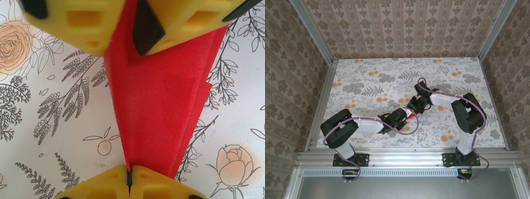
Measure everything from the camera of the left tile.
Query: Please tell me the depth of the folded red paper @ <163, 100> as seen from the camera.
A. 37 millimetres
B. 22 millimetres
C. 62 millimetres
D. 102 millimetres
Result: D
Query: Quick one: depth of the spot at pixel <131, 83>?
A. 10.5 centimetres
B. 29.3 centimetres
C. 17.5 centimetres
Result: A
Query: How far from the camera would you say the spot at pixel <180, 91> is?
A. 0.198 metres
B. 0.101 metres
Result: B
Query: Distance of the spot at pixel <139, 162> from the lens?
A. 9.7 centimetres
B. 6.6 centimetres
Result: A
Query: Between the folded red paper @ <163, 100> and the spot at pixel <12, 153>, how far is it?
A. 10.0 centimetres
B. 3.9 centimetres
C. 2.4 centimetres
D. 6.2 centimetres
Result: A
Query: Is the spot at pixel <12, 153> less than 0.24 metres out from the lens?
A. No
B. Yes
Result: B
